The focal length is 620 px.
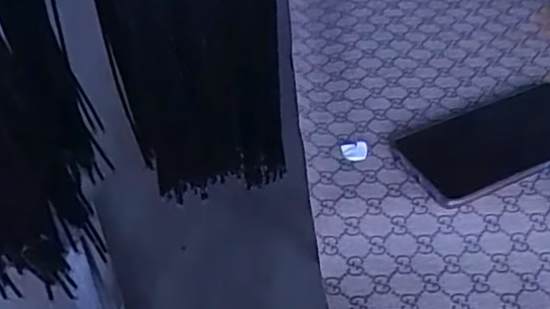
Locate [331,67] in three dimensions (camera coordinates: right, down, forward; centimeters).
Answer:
(4.9, -7.5, 52.7)

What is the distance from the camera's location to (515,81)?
0.495 metres

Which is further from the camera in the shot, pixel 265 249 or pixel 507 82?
pixel 265 249

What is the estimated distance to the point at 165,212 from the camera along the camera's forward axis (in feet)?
4.491

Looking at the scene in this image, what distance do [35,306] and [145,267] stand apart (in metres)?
0.393

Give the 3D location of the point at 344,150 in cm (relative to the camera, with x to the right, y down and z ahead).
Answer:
(5.1, -0.3, 44.7)

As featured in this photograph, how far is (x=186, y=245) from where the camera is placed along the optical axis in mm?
1309

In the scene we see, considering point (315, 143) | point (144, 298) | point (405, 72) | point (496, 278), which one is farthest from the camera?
point (144, 298)

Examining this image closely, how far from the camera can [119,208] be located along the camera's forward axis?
1.306 m

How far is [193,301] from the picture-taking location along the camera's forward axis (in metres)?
1.239

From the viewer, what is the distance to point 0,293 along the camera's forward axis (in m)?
0.867

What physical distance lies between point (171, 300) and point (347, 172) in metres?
0.896

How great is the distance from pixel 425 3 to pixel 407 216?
266 mm

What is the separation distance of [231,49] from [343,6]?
34.3 cm

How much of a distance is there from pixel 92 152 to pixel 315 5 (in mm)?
477

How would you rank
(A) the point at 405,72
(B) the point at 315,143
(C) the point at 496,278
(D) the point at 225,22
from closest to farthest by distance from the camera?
(C) the point at 496,278
(B) the point at 315,143
(A) the point at 405,72
(D) the point at 225,22

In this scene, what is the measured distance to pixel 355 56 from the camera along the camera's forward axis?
0.532m

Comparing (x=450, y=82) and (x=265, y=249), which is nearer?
(x=450, y=82)

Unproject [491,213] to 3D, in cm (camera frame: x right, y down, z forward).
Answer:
(14.4, 3.9, 40.0)

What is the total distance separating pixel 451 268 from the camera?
15.14 inches

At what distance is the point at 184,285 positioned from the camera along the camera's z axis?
1.257 m

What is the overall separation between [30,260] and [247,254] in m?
0.547

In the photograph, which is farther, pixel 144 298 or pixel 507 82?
pixel 144 298
